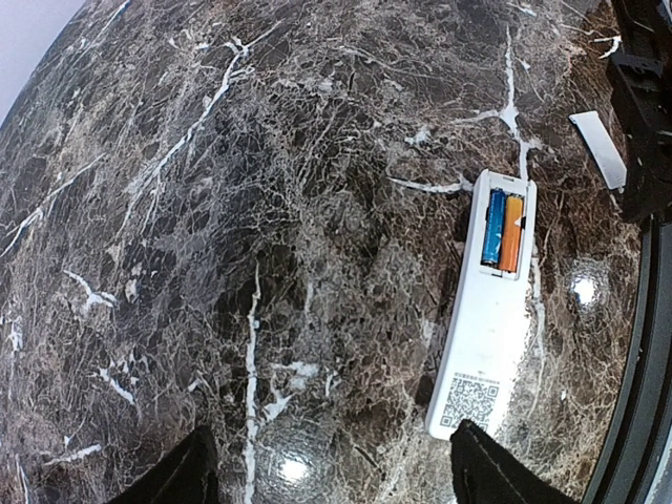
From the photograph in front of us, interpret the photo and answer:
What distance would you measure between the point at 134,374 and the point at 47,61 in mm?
457

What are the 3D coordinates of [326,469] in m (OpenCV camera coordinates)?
(-0.001, 0.123, 0.181)

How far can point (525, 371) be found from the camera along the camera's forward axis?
176 mm

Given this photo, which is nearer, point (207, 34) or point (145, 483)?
point (145, 483)

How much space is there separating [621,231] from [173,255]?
302 mm

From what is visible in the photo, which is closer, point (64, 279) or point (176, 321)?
point (176, 321)

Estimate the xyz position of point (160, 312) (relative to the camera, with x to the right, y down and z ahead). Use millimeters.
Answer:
(-111, 39, 221)

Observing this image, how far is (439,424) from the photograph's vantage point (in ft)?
0.520

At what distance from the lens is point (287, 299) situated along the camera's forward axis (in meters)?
0.209

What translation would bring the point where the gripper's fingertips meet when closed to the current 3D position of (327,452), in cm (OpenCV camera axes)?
(-0.2, 5.8, 9.1)

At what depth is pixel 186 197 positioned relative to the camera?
9.40 inches

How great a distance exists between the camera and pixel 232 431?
194 mm

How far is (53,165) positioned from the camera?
11.07 inches

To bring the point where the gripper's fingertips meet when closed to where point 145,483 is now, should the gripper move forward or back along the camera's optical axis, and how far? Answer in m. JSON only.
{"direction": "back", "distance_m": 0.033}

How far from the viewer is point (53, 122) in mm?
301

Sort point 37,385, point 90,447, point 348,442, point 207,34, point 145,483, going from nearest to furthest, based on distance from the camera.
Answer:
point 145,483, point 348,442, point 90,447, point 37,385, point 207,34

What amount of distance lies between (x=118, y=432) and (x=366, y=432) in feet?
0.572

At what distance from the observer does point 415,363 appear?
0.618 feet

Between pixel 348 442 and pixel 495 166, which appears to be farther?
pixel 495 166

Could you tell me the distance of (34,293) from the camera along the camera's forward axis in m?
0.248

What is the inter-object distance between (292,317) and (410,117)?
0.151 metres

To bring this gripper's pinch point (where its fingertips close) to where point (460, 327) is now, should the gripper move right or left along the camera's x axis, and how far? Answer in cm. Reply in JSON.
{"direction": "right", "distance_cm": 6.4}

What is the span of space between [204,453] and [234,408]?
0.123 metres

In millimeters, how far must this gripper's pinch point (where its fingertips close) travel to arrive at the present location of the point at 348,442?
105

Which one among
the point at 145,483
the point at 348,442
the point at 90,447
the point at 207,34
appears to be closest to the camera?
the point at 145,483

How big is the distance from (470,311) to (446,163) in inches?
3.80

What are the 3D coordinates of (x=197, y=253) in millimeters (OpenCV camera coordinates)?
(-85, 0, 226)
